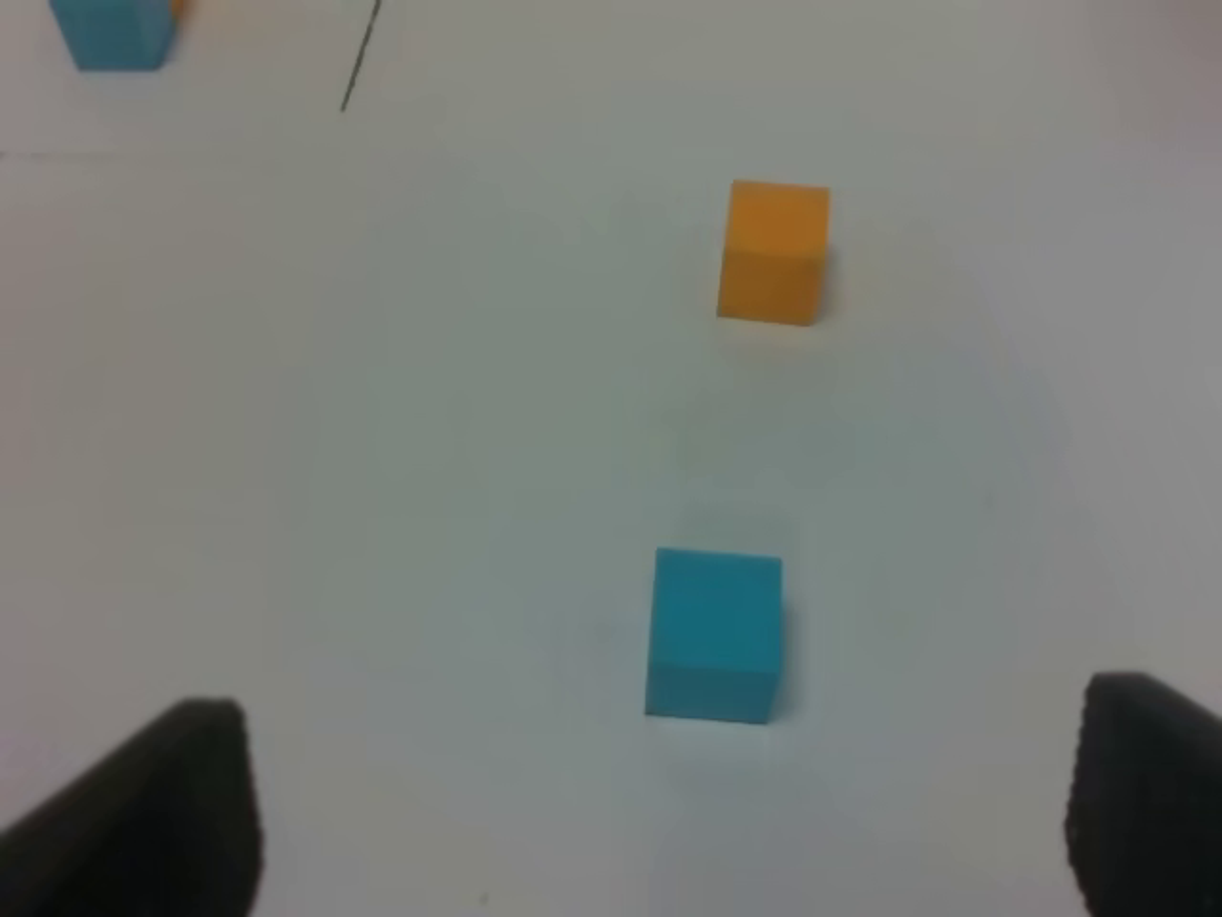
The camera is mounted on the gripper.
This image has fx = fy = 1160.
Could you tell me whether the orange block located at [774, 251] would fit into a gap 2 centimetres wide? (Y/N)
N

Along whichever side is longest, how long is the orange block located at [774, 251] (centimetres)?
I make the orange block located at [774, 251] about 5.6 centimetres.

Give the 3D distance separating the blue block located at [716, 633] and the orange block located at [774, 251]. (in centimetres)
About 17.3 centimetres apart.

